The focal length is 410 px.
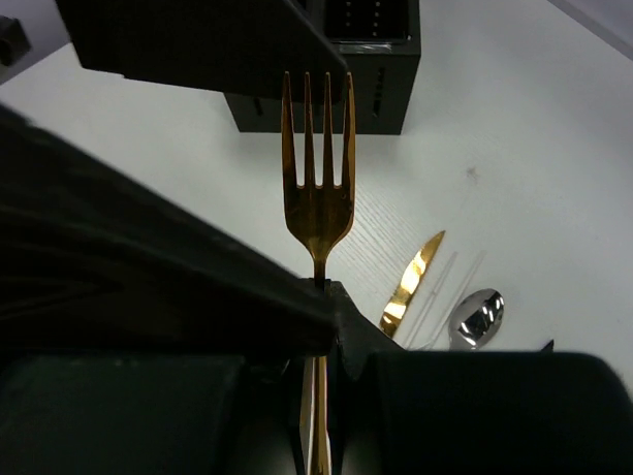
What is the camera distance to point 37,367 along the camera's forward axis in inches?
1.33

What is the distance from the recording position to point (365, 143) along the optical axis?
18.15 inches

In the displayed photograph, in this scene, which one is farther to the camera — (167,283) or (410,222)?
(410,222)

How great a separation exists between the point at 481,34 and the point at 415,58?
0.742ft

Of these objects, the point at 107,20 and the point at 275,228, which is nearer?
the point at 107,20

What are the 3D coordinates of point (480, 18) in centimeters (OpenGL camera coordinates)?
(21.1, 28.2, -51.2)

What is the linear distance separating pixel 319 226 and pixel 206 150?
1.217 feet

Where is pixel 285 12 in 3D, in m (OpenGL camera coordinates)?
(-0.008, 0.056, -0.099)

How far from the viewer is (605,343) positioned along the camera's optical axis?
0.38m

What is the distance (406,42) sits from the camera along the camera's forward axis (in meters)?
0.34

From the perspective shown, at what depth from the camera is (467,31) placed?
0.51m

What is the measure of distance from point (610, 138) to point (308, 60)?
481mm

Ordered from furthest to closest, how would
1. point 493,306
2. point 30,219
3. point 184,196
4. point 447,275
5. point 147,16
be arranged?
point 184,196
point 447,275
point 493,306
point 147,16
point 30,219

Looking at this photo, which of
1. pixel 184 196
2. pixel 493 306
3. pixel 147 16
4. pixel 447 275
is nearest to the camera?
pixel 147 16

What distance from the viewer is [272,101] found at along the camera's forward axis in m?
0.41

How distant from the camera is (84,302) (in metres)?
0.05

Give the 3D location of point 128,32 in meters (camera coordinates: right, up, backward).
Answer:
(-0.050, 0.054, -0.106)

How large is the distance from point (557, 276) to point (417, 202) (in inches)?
6.16

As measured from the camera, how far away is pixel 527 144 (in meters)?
0.45

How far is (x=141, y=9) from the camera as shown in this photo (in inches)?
3.97

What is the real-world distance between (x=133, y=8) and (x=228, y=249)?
8.3 centimetres

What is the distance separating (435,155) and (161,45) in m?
0.39

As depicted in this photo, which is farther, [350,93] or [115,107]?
[115,107]
